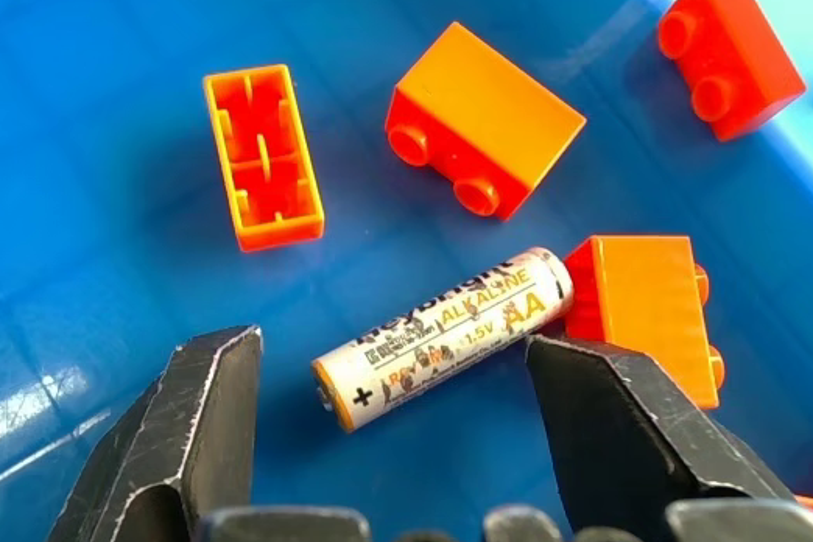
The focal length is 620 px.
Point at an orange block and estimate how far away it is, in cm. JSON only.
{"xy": [648, 309], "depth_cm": 11.4}
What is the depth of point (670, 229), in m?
0.14
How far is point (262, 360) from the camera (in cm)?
12.4
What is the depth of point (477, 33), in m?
0.15
